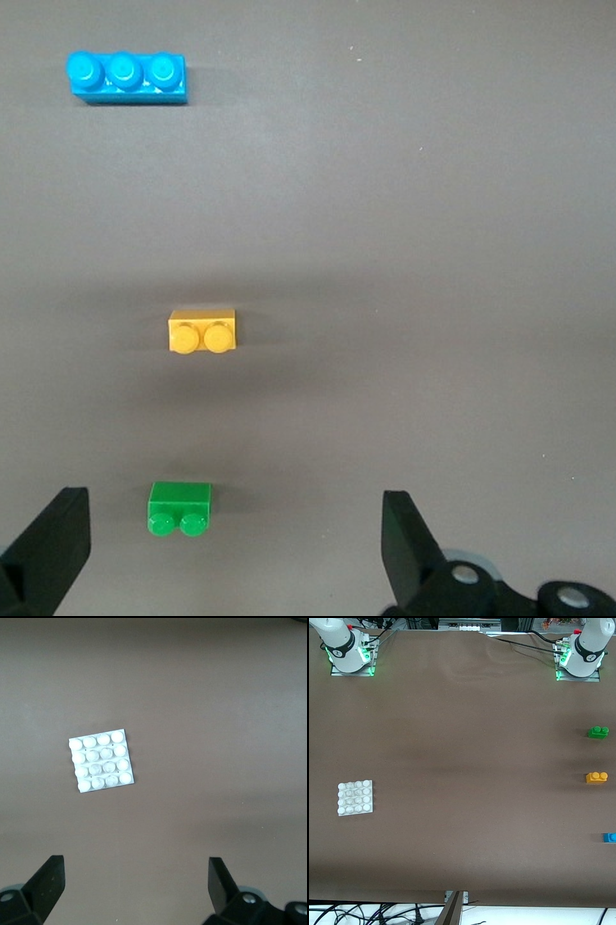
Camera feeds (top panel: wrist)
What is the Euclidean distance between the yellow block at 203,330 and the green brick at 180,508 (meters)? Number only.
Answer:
0.19
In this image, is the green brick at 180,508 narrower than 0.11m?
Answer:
yes
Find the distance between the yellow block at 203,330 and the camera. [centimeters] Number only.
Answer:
47
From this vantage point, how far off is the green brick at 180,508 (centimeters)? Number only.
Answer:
51
